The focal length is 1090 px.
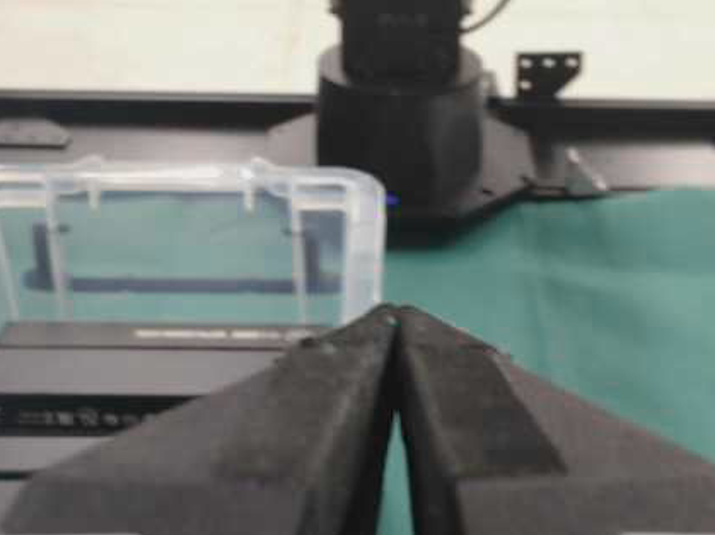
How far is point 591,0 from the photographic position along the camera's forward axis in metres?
2.977

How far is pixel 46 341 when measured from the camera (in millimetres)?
486

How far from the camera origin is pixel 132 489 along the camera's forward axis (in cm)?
9.0

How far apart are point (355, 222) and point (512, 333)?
22.3 centimetres

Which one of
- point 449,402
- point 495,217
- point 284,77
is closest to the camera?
point 449,402

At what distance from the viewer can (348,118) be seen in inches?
31.00

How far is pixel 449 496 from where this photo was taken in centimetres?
9.0

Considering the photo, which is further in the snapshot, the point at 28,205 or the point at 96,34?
the point at 96,34

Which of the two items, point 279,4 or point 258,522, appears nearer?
point 258,522

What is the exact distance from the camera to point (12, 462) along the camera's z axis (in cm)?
38.1

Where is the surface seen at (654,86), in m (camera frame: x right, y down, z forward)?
(0.675, -0.414, 2.467)

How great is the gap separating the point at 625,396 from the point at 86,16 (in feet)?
8.222

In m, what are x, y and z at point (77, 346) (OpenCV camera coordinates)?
(-0.124, 0.035, 0.485)

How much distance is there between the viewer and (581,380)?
0.632m

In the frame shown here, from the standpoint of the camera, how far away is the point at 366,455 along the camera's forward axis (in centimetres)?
13.4

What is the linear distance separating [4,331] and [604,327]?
359 mm

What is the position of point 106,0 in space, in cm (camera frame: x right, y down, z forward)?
(-67.8, -72.2, 297.2)

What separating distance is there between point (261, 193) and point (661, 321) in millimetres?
277

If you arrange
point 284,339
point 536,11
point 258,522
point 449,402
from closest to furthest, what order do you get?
point 258,522
point 449,402
point 284,339
point 536,11

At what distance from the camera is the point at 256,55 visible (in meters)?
2.635

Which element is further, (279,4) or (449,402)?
(279,4)

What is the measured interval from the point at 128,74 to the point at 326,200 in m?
2.111

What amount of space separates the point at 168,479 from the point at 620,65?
2608 millimetres
